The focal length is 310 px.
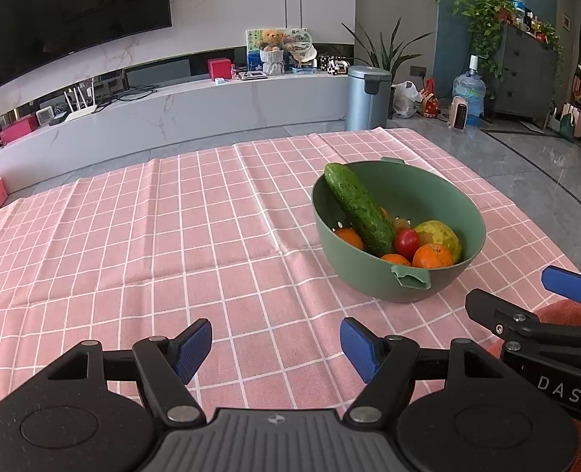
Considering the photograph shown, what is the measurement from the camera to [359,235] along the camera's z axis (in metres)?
0.345

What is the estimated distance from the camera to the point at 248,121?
5.664 feet

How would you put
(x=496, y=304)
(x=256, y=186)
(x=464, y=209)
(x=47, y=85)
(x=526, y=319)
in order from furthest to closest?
1. (x=47, y=85)
2. (x=256, y=186)
3. (x=464, y=209)
4. (x=496, y=304)
5. (x=526, y=319)

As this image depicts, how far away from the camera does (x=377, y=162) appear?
388 mm

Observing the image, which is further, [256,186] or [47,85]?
[47,85]

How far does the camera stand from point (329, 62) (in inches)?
69.51

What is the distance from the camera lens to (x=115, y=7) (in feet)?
3.795

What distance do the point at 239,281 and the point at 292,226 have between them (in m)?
0.115

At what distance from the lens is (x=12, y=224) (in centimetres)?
43.3

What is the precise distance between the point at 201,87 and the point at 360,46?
3.785 feet

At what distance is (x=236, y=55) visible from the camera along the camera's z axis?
5.661 ft

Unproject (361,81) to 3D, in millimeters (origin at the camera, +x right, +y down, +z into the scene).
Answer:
(381, -820, 1470)

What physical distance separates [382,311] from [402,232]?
0.279 ft

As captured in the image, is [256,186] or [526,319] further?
[256,186]

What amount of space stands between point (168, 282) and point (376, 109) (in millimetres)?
1558

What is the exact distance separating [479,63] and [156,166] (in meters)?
2.708

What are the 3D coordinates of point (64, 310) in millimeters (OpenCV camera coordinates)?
(-271, 87, 292)

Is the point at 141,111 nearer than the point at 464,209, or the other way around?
the point at 464,209

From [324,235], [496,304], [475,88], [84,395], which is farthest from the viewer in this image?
[475,88]

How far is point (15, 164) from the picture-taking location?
4.243 feet

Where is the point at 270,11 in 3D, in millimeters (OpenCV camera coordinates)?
(-106, -1400, 1552)

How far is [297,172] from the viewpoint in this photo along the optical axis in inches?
20.82

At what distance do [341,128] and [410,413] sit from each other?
6.238ft
